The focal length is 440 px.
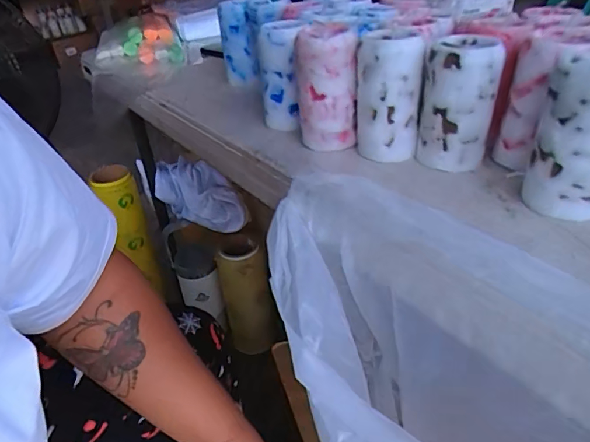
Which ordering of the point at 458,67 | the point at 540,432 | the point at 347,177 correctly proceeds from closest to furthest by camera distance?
the point at 540,432 → the point at 458,67 → the point at 347,177

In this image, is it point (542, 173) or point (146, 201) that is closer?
point (542, 173)

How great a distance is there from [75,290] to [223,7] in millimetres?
406

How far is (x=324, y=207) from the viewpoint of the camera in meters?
0.341

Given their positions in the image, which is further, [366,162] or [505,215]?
[366,162]

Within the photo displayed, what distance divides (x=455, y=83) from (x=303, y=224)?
148mm

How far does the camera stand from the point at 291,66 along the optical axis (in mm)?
401

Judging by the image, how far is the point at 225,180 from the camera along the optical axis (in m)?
0.948

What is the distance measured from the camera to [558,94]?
26.5cm

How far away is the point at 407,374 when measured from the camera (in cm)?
33.3

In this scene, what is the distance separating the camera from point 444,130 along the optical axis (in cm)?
33.8

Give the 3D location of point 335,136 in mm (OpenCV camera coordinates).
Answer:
(35, -74, 386)

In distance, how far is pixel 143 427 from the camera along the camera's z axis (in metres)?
0.481

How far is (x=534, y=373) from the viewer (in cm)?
23.5

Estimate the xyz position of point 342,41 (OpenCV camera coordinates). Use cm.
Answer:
(3.6, -13.7, 33.7)

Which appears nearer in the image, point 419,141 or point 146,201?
point 419,141

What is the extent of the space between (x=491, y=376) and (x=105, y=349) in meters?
0.280

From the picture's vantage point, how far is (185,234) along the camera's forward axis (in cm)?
106.8

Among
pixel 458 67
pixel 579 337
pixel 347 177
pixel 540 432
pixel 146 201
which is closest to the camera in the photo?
pixel 579 337

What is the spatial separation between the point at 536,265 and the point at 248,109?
0.370m

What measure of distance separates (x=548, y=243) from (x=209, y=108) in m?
0.387

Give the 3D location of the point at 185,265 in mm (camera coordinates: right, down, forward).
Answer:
(-252, 102, 999)

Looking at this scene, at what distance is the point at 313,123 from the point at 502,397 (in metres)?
0.250
